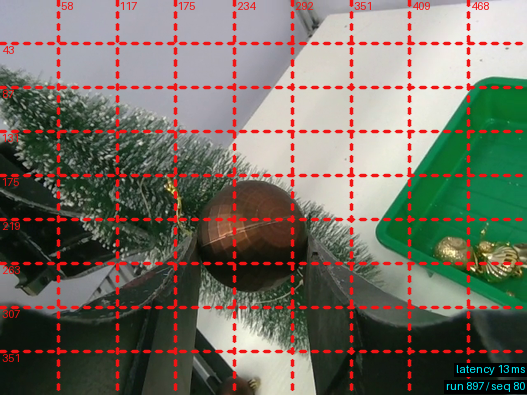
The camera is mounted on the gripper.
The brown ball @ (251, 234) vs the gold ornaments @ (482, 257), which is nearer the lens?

brown ball

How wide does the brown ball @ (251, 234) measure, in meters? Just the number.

0.046

